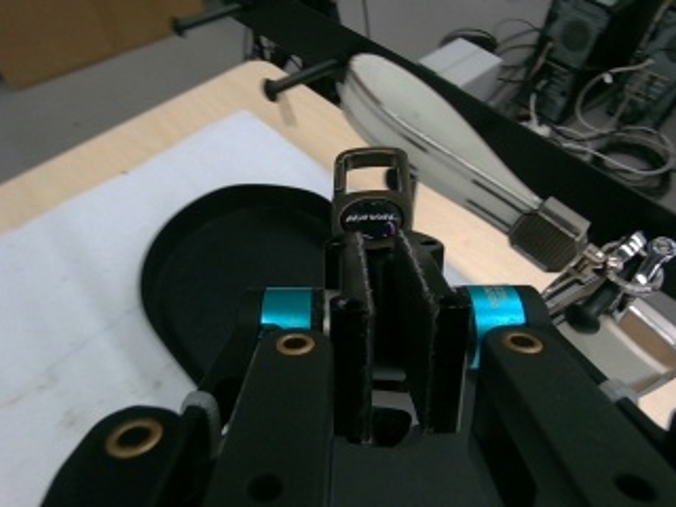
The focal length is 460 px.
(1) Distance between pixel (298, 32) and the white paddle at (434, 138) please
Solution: 104 millimetres
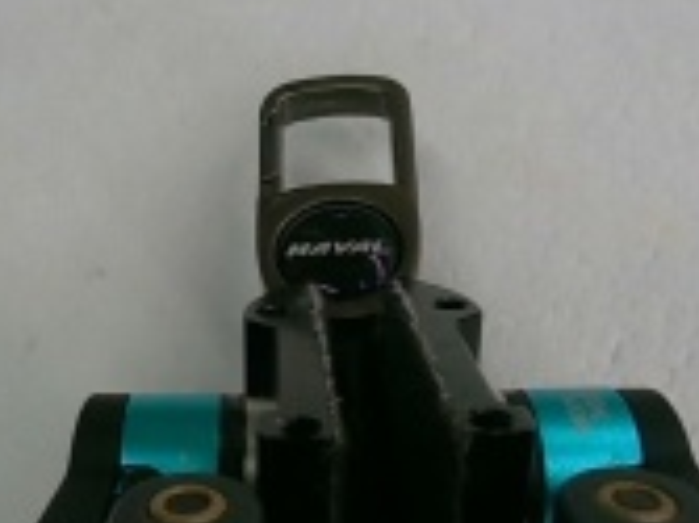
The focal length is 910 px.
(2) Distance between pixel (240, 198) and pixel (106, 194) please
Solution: 21 millimetres
